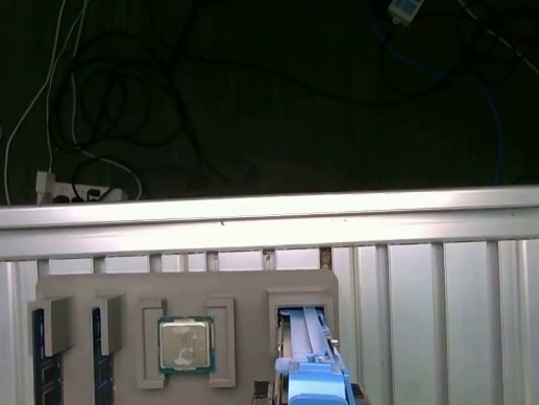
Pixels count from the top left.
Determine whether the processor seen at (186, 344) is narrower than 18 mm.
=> Nope
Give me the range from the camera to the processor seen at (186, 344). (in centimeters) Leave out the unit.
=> 27.3
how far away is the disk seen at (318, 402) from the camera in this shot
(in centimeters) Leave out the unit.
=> 12.4
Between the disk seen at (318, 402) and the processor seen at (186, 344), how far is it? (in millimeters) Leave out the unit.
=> 168
